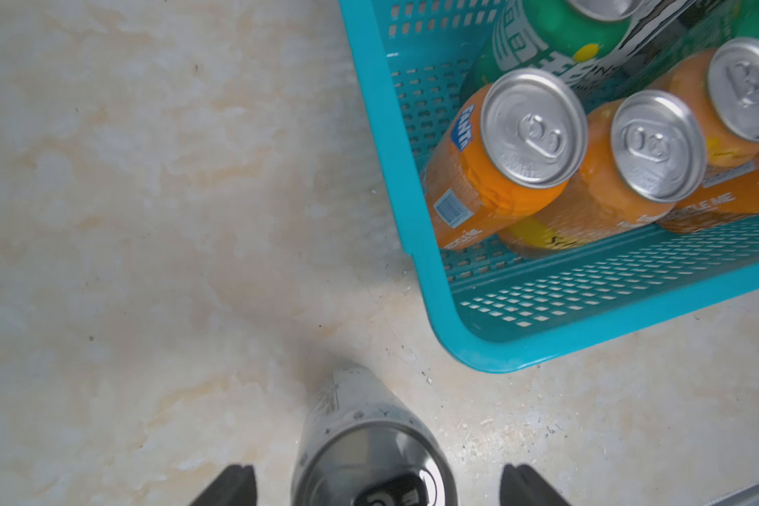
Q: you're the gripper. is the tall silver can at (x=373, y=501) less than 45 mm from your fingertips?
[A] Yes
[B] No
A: A
